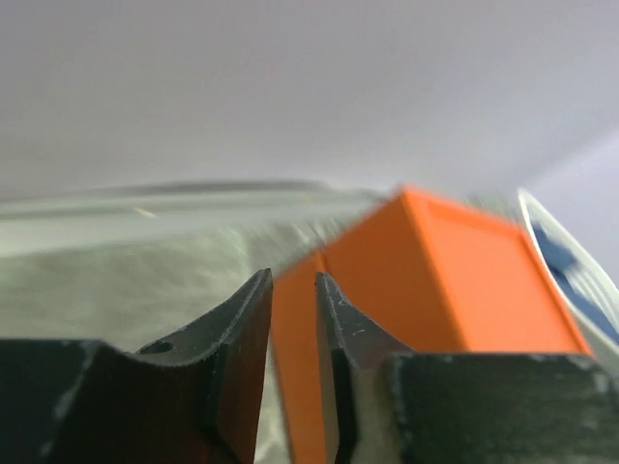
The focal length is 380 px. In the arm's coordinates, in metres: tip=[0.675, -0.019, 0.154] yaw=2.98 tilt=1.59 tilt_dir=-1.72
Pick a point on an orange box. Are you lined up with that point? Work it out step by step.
Orange box: pixel (452, 277)
Going straight down, the gripper lands at: (179, 371)
Gap right in the image: about 0.081 m
Gap up in the image: about 0.023 m
Image right, in the arm's axes = (cos(yaw), sin(yaw)) = (cos(2.98), sin(2.98)) = (-0.987, 0.161)
Image up, in the arm's axes = (-sin(yaw), cos(yaw)) = (-0.161, -0.987)
Move = gap right * image right + gap up * image up = 0.081 * (-0.987, 0.161) + 0.023 * (-0.161, -0.987) = (-0.084, -0.010) m
Target = tip + move = (0.675, -0.019) + (-0.084, -0.010) = (0.591, -0.029) m
Distance to move = sqrt((-0.084)^2 + (-0.010)^2) = 0.085 m
Lined up (within 0.02 m)? 0.085 >= 0.02, so no
